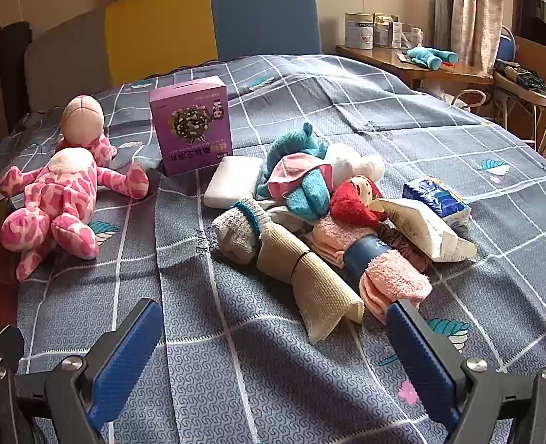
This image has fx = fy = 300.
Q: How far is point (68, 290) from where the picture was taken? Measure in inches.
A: around 9.8 in
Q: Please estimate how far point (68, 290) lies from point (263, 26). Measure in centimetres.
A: around 96.5 cm
